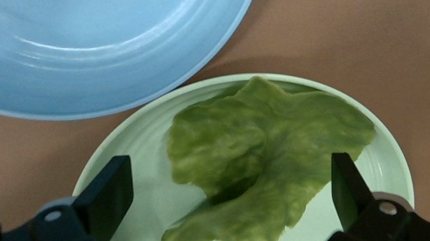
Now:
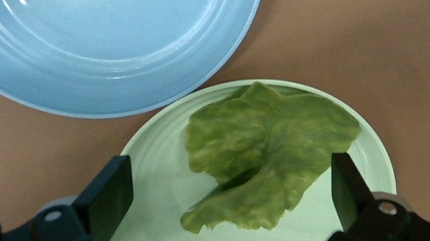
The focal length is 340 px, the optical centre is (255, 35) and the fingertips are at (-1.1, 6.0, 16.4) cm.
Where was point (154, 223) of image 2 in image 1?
out of view
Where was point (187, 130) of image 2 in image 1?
[170, 134]
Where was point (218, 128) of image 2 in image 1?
[207, 131]
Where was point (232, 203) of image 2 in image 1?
[223, 219]
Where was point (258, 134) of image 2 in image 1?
[255, 138]
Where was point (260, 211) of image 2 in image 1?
[256, 229]
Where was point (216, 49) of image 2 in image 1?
[206, 36]
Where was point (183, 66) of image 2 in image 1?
[165, 57]
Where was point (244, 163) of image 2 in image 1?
[238, 172]
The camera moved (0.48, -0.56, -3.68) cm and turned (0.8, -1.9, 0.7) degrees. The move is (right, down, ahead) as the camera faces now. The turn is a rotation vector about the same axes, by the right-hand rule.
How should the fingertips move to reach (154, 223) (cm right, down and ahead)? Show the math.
Match in image 1: out of view, so can't triangulate
Depth by eye: about 23.9 cm
Right of the camera: about -7.1 cm
Down from the camera: about 13.4 cm
Offset = (right, down, depth) - fingertips = (-7.1, 13.4, 23.9) - (-1.1, 6.0, 16.4) = (-6.0, 7.4, 7.5) cm
Between the fingers? no
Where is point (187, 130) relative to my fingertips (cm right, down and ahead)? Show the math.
Match in image 1: (170, 134)
Lens distortion: small
Corrected for the turn = (170, 134) rotated by (-0.8, 1.9, -0.7) degrees = (183, 139)
Parallax in y = 139 - 130 = 9 px, too small to triangulate
Depth by eye: about 22.7 cm
Right of the camera = (x - centre x) * depth / focal length = (187 - 255) * 22.7 / 340 = -4.5 cm
Down from the camera = (y - centre y) * depth / focal length = (130 - 35) * 22.7 / 340 = 6.3 cm
Offset = (right, down, depth) - fingertips = (-4.5, 6.3, 22.7) - (-1.1, 6.0, 16.4) = (-3.4, 0.3, 6.3) cm
Between the fingers? no
